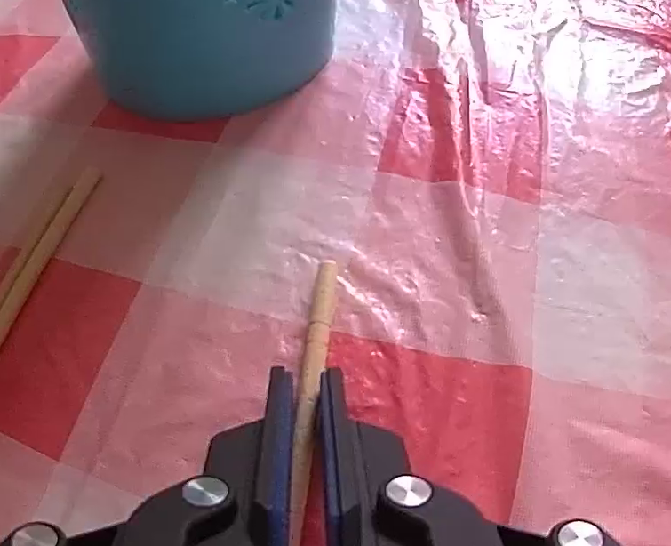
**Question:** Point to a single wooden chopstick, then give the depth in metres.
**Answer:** <319, 305>, 0.145 m

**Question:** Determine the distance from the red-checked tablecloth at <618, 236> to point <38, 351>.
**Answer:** 0.175 m.

